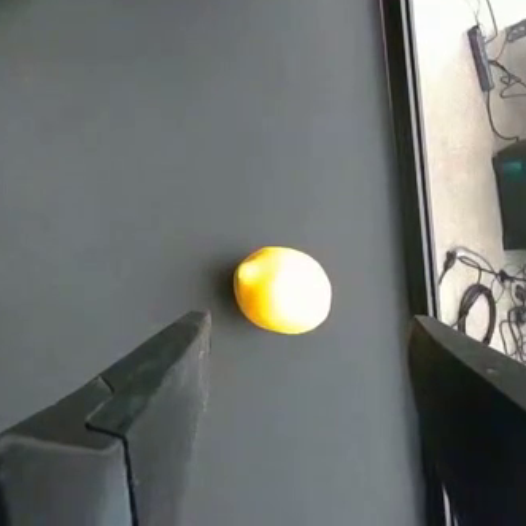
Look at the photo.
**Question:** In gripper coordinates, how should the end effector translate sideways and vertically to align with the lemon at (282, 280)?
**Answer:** Shift 0.1 in left and 2.8 in down.

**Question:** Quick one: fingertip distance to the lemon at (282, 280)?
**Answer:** Estimated at 7.7 in.

